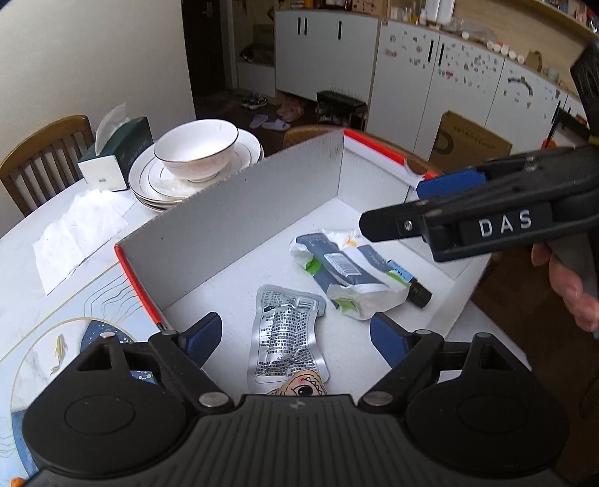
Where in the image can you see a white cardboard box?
(240, 210)

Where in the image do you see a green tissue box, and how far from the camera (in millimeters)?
(120, 154), 372 millimeters

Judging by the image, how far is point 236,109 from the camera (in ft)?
7.868

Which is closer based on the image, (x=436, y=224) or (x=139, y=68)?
(x=436, y=224)

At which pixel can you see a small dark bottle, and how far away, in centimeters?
[416,289], 27.2 centimeters

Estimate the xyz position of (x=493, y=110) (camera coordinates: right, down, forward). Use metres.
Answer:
(1.127, -0.801, 1.169)

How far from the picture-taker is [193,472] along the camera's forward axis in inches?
1.41

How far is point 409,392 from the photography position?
6.2 centimetres

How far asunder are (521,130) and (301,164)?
1602 mm

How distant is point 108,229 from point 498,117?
1808 millimetres

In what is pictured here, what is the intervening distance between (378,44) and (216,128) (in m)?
1.718

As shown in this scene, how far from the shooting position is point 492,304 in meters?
1.150

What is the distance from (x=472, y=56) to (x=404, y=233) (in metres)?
1.706

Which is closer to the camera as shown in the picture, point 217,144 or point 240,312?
point 240,312

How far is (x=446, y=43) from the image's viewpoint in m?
1.129

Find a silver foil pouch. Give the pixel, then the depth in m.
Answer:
[286, 337], 0.242 m

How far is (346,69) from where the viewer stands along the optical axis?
1727 millimetres

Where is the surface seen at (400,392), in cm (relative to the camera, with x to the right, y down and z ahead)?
(2.6, 3.6, 6.1)

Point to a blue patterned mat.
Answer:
[56,337]

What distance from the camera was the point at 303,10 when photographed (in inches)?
63.36

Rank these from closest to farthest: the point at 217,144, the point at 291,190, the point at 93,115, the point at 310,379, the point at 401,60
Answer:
the point at 310,379 → the point at 291,190 → the point at 217,144 → the point at 93,115 → the point at 401,60

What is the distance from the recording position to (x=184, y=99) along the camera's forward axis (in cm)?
110.6
